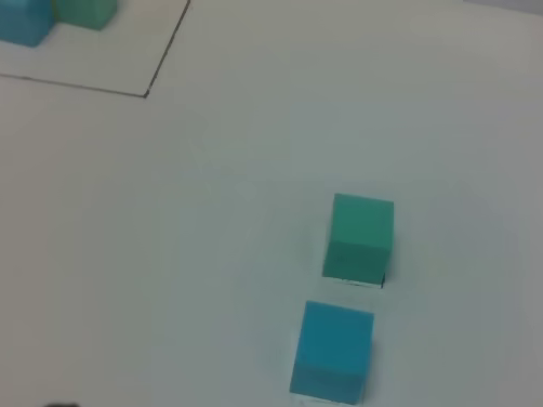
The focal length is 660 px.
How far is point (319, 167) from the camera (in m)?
0.509
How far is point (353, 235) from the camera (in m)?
0.415
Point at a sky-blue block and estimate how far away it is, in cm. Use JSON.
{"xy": [333, 349], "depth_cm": 36.0}
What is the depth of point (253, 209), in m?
0.473
